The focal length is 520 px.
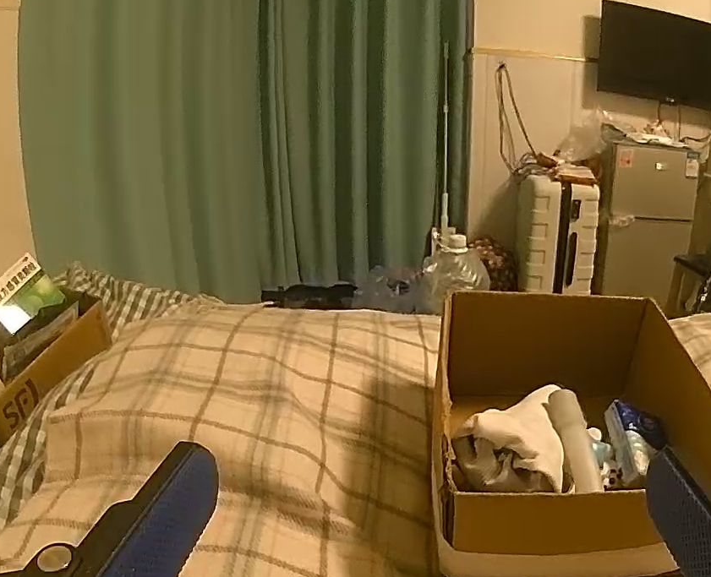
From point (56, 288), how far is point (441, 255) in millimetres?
1407

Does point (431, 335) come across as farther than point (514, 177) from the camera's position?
No

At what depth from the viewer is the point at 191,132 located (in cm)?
156.8

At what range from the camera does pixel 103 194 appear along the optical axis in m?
1.10

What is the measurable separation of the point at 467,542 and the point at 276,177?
2.20 metres

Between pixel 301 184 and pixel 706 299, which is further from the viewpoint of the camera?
pixel 301 184

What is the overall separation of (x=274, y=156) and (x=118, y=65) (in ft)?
4.10

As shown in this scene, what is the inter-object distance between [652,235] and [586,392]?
5.663ft

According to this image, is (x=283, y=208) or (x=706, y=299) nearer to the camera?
(x=706, y=299)

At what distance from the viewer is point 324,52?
218.6 centimetres

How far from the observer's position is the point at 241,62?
6.392ft

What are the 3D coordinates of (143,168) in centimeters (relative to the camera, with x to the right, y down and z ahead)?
(-56.5, -31.2, 126.7)

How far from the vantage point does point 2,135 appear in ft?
2.23

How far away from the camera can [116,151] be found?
3.664 ft

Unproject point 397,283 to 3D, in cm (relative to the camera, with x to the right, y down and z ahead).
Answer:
(16.7, -2.0, 206.1)

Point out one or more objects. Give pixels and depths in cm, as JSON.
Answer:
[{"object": "white cloth", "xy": [523, 437], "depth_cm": 29.9}, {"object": "open cardboard box", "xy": [578, 525], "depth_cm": 24.0}]

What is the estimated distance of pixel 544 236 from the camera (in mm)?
1885

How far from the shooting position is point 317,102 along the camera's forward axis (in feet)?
7.43
